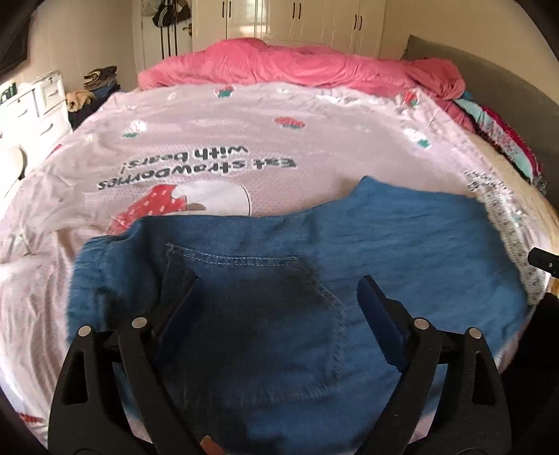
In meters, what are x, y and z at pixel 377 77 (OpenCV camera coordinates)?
(0.423, -0.625, 0.698)

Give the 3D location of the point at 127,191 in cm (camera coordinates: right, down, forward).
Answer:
(-18.5, -3.8, 21.3)

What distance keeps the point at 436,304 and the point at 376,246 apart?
0.075 m

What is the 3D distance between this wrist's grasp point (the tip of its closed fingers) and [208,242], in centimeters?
5.7

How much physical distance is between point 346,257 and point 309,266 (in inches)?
1.26

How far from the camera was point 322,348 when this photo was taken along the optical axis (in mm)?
116

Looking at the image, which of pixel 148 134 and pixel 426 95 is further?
pixel 426 95

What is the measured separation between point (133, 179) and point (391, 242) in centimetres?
30.2

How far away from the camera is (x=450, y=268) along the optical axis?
154mm

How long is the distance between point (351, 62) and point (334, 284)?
0.906m

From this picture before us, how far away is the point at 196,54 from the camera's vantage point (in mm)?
548

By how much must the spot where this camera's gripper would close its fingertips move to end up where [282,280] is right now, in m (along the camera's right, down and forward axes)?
(0.003, 0.005, 0.012)

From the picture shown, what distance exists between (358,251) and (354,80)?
2.658 ft

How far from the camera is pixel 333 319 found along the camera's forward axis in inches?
5.08

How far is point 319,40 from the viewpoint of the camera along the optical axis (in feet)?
6.277

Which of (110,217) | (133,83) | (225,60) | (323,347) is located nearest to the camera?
(323,347)

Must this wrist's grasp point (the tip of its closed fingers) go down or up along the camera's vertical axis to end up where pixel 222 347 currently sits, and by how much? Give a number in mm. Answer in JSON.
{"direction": "down", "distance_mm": 38}

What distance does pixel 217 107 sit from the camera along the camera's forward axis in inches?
15.73

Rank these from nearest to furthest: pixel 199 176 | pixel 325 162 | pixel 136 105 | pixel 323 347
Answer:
1. pixel 323 347
2. pixel 199 176
3. pixel 325 162
4. pixel 136 105

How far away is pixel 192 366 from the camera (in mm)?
95

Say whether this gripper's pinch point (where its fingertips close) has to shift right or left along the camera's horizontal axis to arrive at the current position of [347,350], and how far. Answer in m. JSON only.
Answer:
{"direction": "right", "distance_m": 0.044}

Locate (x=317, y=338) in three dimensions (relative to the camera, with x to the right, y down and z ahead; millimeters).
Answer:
(24, 73, 120)

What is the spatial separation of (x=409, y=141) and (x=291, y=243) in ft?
1.316

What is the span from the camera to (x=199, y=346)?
0.104m

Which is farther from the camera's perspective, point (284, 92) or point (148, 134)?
point (284, 92)

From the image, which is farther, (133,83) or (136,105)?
(133,83)

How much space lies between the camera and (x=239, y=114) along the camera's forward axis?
1.226ft
